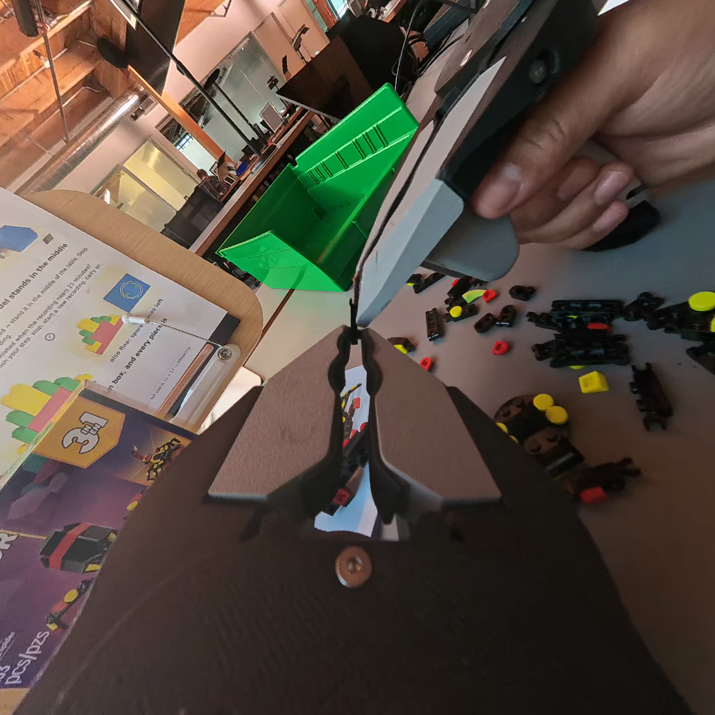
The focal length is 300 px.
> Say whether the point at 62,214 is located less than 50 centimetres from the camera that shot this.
yes
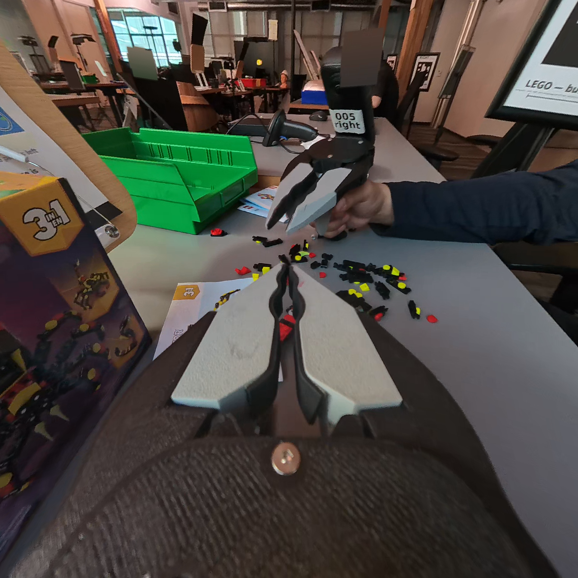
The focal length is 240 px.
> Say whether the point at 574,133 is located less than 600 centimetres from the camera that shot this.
yes
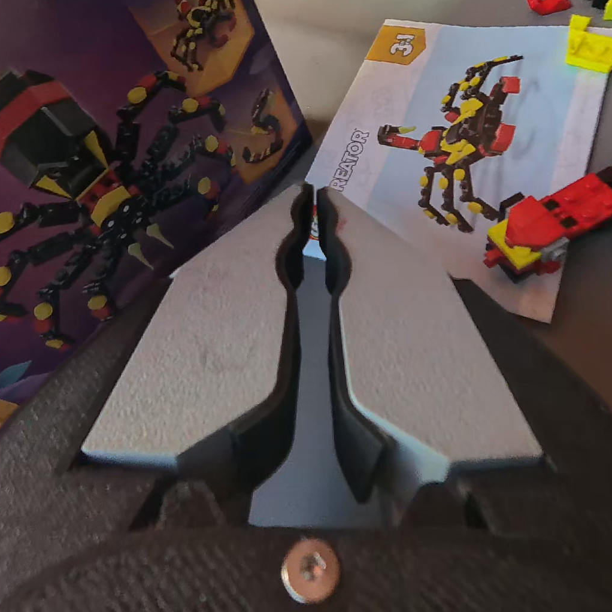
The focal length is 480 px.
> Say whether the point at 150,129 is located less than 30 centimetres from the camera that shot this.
yes
